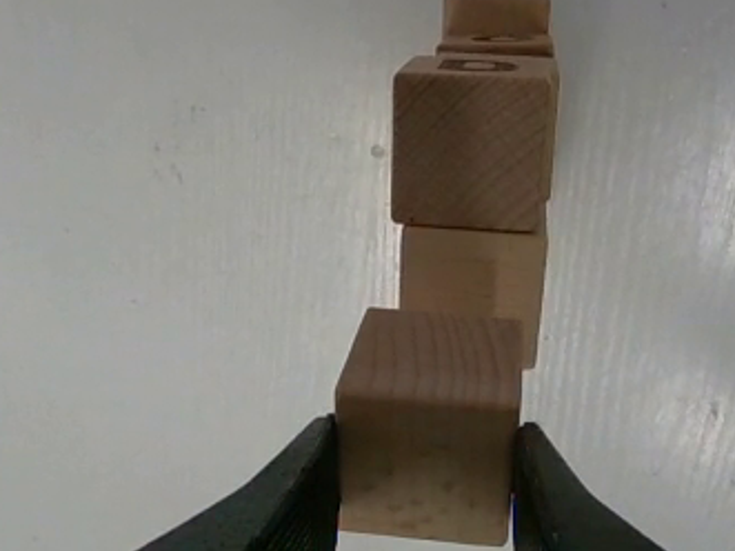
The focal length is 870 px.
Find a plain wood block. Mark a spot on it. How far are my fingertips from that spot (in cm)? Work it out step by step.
Where the fingertips would meet: at (426, 433), depth ~ 14.9 cm
Plain wood block: at (456, 269), depth ~ 17.9 cm
Forward = object depth - fingertip depth = 17.9 - 14.9 = 3.0 cm
Right of the fingertips ~ 0.5 cm
Down from the fingertips ~ -3.0 cm
Straight-line distance = sqrt(forward**2 + right**2 + down**2) = sqrt(3.0**2 + 0.5**2 + (-3.0)**2) = 4.3 cm
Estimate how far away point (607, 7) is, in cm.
25.3
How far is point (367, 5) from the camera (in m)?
0.258
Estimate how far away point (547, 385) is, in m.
0.304
